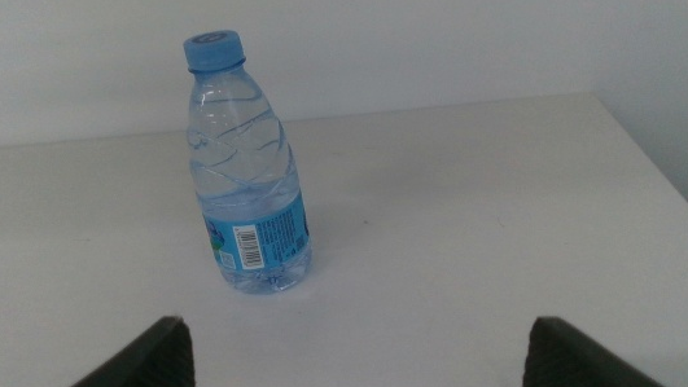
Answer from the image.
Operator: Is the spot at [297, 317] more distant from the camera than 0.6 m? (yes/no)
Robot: no
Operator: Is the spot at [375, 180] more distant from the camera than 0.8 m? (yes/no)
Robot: no
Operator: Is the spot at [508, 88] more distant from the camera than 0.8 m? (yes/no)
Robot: no
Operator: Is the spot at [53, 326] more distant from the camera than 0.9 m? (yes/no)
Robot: no
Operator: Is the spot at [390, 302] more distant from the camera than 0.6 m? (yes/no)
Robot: no
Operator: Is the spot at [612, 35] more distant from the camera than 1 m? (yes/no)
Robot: no
